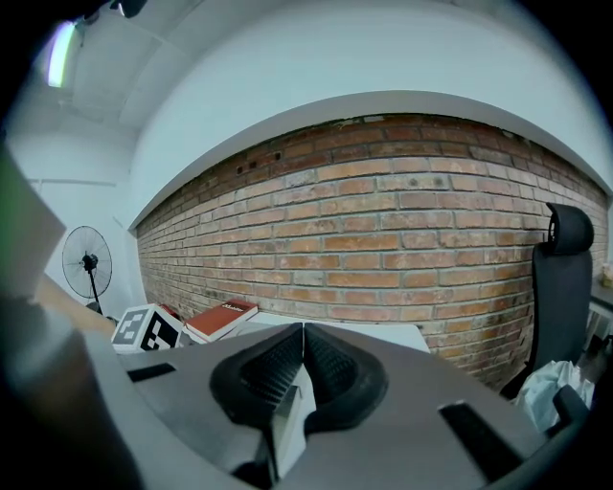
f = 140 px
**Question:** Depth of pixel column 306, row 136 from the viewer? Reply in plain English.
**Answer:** Pixel column 306, row 136 sits about 444 millimetres away.

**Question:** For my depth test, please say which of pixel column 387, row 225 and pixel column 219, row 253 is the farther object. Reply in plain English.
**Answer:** That would be pixel column 219, row 253.

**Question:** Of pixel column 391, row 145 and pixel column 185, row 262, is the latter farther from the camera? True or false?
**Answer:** true

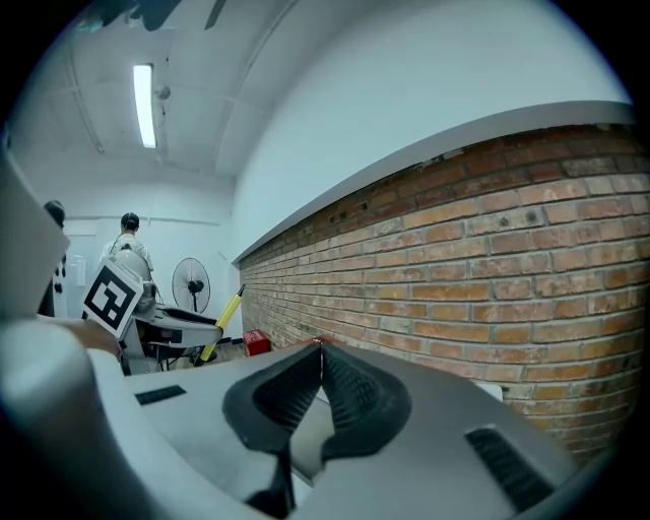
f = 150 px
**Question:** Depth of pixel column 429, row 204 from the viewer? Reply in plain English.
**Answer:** Pixel column 429, row 204 sits about 408 millimetres away.

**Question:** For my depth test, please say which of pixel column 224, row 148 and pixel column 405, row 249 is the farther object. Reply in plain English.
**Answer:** That would be pixel column 224, row 148.

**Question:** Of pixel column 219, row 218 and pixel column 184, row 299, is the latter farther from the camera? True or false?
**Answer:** false

